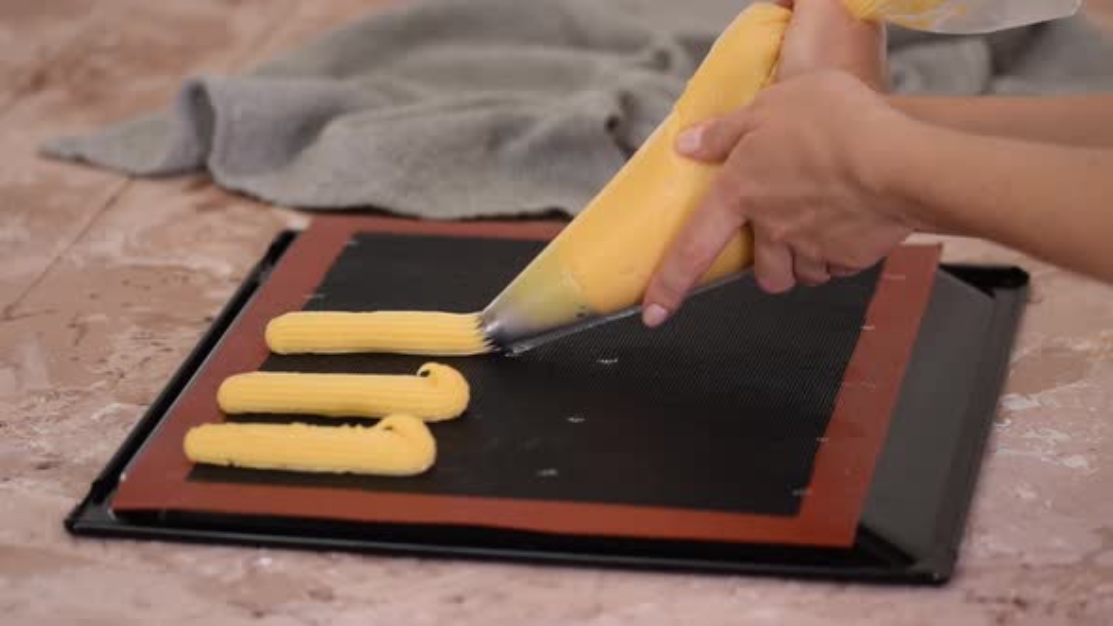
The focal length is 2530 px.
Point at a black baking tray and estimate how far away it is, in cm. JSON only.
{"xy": [881, 534], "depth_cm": 128.7}
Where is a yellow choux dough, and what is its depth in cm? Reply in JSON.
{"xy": [349, 393], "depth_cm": 138.9}
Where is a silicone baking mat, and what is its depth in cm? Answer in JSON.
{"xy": [581, 398], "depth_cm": 140.2}
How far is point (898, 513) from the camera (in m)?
1.305
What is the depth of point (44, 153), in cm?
183.1
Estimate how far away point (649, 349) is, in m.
1.456
